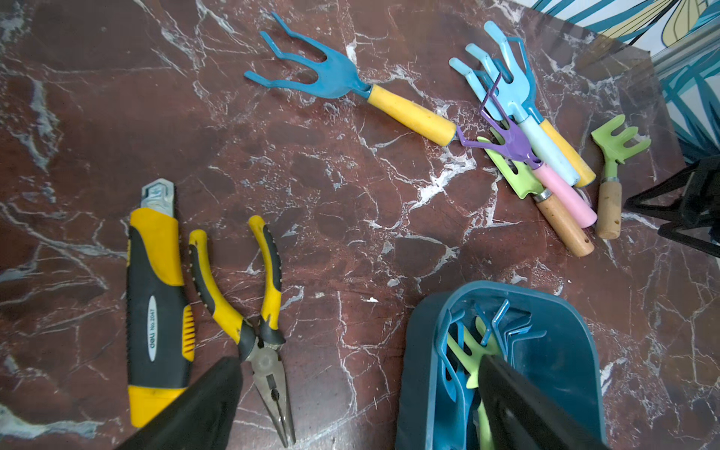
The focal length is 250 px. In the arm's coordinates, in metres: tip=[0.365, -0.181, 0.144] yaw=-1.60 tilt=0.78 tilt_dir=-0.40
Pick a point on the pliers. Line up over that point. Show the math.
Pliers: at (258, 345)
Spot straight below the gripper: (307, 326)
Error right in the picture ~ -0.038 m
Error up in the picture ~ -0.010 m
Picture right, in the arm's axes = (cos(yaw), sin(yaw)) = (cos(-1.60), sin(-1.60)) = (-0.029, -1.000)
Picture up, in the arm's axes = (-sin(yaw), cos(yaw)) = (1.000, -0.029)
Move = error right * picture right + error up * picture up = -0.038 * (-0.029, -1.000) + (-0.010) * (1.000, -0.029) = (-0.009, 0.038) m
Target = tip + move = (0.365, -0.181) + (-0.009, 0.038) = (0.356, -0.143) m
Length of the move = sqrt((-0.009)**2 + 0.038**2) = 0.039 m
Lined up to begin with (within 0.02 m)? 0.039 >= 0.02, so no
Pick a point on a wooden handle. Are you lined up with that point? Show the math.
Wooden handle: at (611, 188)
Spot straight below the gripper: (307, 326)
Error right in the picture ~ 0.410 m
Error up in the picture ~ 0.159 m
Picture right, in the arm's axes = (cos(yaw), sin(yaw)) = (cos(-1.60), sin(-1.60)) = (-0.029, -1.000)
Picture up, in the arm's axes = (-sin(yaw), cos(yaw)) = (1.000, -0.029)
Move = error right * picture right + error up * picture up = 0.410 * (-0.029, -1.000) + 0.159 * (1.000, -0.029) = (0.147, -0.415) m
Target = tip + move = (0.365, -0.181) + (0.147, -0.415) = (0.512, -0.596) m
Length of the move = sqrt(0.147**2 + (-0.415)**2) = 0.440 m
Lined up (within 0.02 m)? 0.440 >= 0.02, so no
